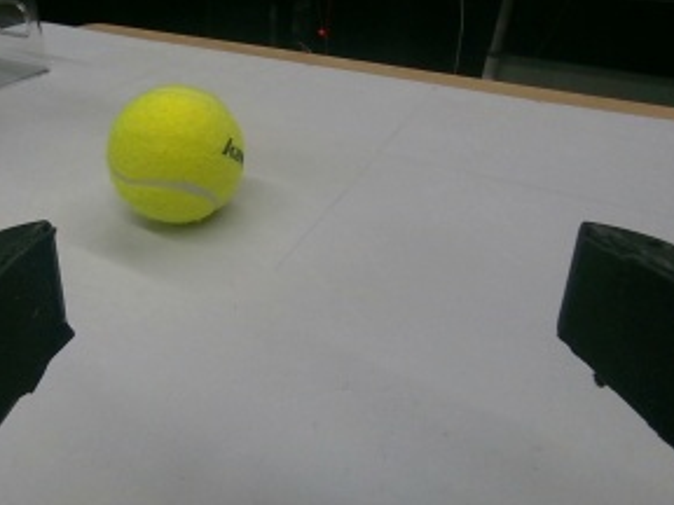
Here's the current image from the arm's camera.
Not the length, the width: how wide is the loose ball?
about 6.2 centimetres
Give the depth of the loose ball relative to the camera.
about 21.7 centimetres
